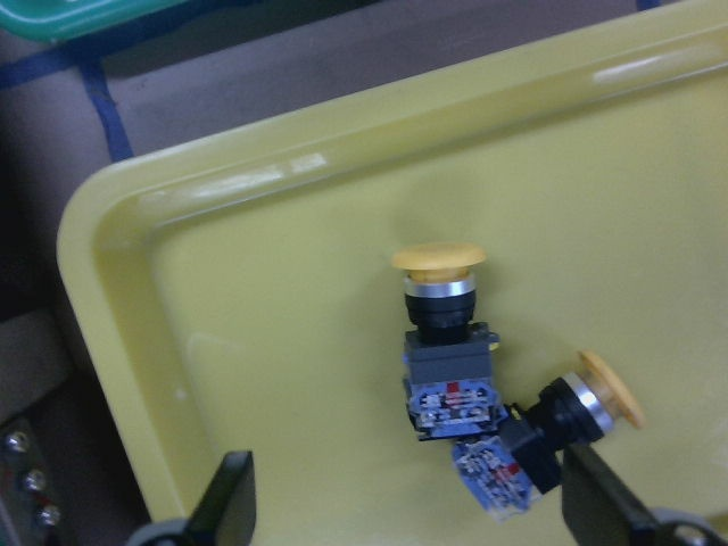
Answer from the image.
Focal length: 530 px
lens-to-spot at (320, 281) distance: 0.235 meters
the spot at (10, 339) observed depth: 0.206 meters
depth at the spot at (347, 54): 0.226 meters
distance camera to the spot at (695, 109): 0.227 meters
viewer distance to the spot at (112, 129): 0.228 meters
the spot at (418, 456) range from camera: 0.247 meters
